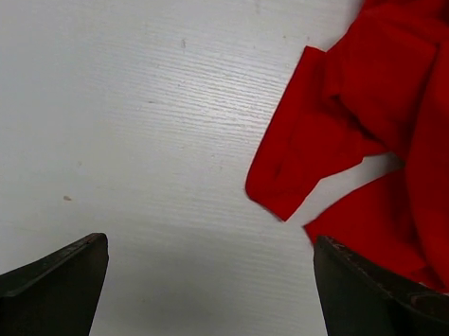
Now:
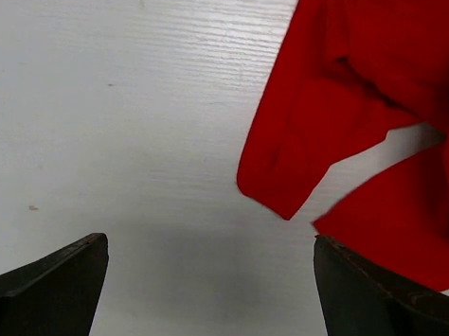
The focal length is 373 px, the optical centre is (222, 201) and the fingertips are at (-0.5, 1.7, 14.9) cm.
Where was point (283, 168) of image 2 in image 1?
[284, 178]
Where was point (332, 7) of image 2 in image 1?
[329, 60]
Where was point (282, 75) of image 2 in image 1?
[287, 106]
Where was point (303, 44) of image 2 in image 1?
[304, 86]
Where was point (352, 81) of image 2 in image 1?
[340, 116]
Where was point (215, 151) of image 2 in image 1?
[229, 162]
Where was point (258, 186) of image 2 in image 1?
[262, 192]
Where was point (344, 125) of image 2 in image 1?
[331, 148]
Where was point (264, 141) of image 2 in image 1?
[270, 156]
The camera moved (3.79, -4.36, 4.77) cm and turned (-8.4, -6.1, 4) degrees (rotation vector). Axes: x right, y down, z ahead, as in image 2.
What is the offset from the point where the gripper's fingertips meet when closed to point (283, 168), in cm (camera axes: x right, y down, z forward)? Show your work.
Same point in image 1: (284, 178)
Lens distortion: small
Without the rotation = (284, 178) rotated by (8.4, 6.1, -4) degrees = (324, 115)
Parallax in y = 115 - 168 = -53 px
Pixels from centre = 115 - 201 = -86 px
Depth = (focal length * move down - pixels from centre * move ahead) / parallax = (373 * (-4.36) - (-86) * 4.77) / (-53) = (-1626.28 - (-410.22)) / (-53) = -1216.06 / (-53) = 22.9 cm
Right of the camera = (x - centre x) * depth / focal length = (283 - 222) * 22.9 / 373 = 3.7 cm
Down from the camera = (y - centre y) * depth / focal length = (168 - 201) * 22.9 / 373 = -2.0 cm
Offset = (right, down, depth) - fingertips = (3.7, -2.0, 22.9) - (-0.5, 1.7, 14.9) = (4.2, -3.7, 8.0) cm
Would closing now pinch that exact spot? no
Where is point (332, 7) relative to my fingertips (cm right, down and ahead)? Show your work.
Same point in image 1: (329, 60)
Lens distortion: small
Without the rotation = (329, 60) rotated by (8.4, 6.1, -4) degrees = (370, -23)
Parallax in x = 370 - 332 = 38 px
Pixels from centre = 370 - 222 = 148 px
Depth = (focal length * move right - pixels from centre * move ahead) / parallax = (373 * 3.79 - 148 * 4.77) / 38 = (1413.67 - 705.96) / 38 = 707.71 / 38 = 18.6 cm
Right of the camera ≈ 5.5 cm
Down from the camera ≈ -9.9 cm
Offset = (right, down, depth) - fingertips = (5.5, -9.9, 18.6) - (-0.5, 1.7, 14.9) = (6.0, -11.6, 3.7) cm
Would closing now pinch that exact spot? no
